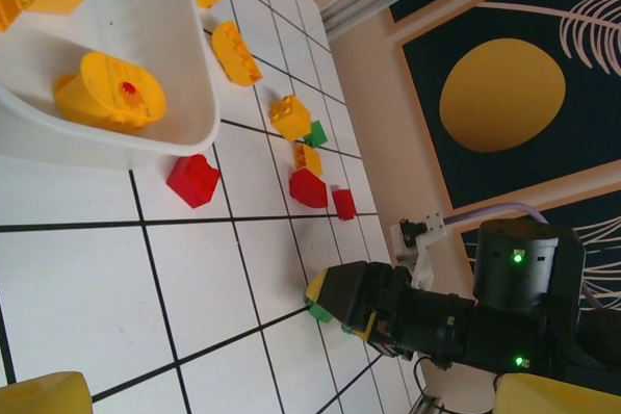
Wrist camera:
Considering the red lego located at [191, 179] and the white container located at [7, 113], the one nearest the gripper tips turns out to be the white container.
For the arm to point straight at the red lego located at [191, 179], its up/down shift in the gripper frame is 23 mm down.
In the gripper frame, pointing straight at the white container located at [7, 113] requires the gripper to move up.
